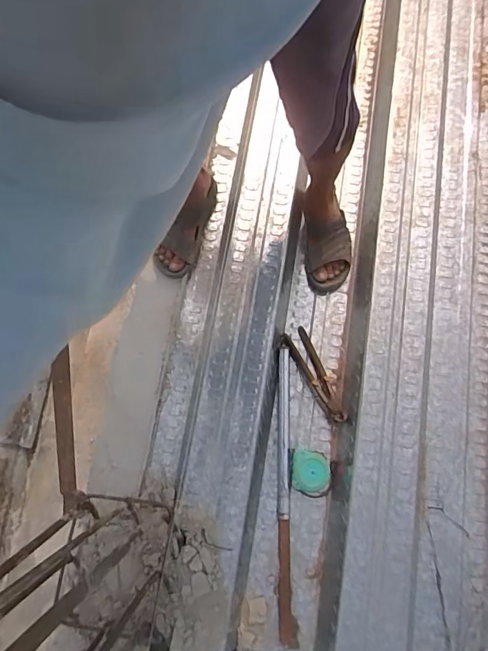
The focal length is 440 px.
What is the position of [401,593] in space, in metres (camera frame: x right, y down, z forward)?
(0.302, 0.514, 0.836)

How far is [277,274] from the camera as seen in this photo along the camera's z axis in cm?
99.8

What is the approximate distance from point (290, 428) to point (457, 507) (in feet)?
1.262

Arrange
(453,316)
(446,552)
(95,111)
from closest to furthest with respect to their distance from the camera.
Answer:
(95,111) < (446,552) < (453,316)

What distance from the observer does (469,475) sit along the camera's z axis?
3.101 ft

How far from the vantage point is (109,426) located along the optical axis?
94.7 centimetres

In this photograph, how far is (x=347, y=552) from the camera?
0.857 metres

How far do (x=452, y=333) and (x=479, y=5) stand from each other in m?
0.997

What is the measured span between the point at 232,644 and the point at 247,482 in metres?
0.303

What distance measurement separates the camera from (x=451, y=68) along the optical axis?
125.1 centimetres

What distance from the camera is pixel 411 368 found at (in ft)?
3.114

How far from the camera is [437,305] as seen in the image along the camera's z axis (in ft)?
3.450

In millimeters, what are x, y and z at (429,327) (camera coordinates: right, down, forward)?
(428, 5, 1019)

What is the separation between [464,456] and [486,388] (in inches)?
6.33

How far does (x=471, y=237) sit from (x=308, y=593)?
2.961 ft

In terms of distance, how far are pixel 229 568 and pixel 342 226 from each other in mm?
764

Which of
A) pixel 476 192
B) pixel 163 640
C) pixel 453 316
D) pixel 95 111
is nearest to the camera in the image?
pixel 95 111

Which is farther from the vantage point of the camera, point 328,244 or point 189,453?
point 328,244

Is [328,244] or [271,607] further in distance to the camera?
[328,244]

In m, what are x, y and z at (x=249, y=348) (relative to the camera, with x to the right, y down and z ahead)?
(0.012, 0.049, 0.954)

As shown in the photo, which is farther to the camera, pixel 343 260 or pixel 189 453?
pixel 343 260

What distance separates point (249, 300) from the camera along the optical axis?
98.3 cm

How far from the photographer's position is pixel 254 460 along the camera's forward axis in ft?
2.944
